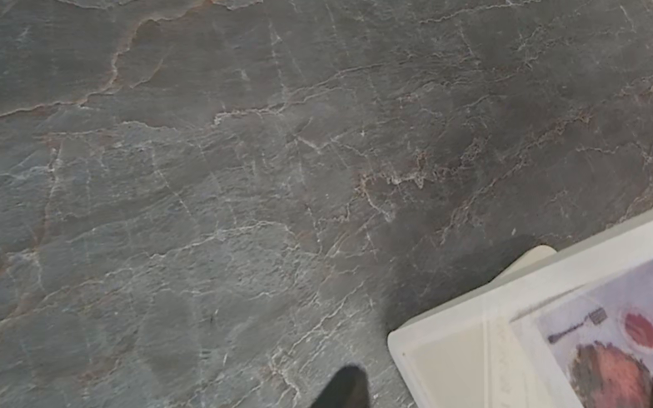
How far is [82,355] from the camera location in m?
0.293

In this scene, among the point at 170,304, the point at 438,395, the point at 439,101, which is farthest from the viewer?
the point at 439,101

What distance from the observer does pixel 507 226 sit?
0.325 m

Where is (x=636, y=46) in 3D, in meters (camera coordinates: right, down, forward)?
(0.226, -0.105, 0.363)

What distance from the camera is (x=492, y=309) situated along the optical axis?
0.720ft

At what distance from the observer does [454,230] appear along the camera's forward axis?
1.054 ft

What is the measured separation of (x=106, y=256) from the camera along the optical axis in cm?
30.0

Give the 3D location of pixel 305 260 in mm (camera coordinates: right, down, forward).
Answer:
(-7, 25, 309)

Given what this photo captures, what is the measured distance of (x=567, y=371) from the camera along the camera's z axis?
0.199 metres

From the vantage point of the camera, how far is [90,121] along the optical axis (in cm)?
31.0

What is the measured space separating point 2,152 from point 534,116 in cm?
27.1

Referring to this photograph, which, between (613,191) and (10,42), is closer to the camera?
(10,42)

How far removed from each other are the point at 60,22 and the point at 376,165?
0.550ft

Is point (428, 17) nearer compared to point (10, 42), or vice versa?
point (10, 42)

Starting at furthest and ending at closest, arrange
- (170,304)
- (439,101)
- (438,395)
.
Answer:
(439,101) > (170,304) > (438,395)

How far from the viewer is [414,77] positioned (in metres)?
0.335

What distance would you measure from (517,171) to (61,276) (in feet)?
0.748

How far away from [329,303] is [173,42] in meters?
0.150

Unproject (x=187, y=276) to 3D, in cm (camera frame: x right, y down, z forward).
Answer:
(-5.8, 2.8, 30.2)

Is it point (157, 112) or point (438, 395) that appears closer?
point (438, 395)

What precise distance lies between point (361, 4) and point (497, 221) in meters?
0.149

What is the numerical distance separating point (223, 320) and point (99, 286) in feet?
0.174

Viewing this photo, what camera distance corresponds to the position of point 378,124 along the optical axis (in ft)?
1.073
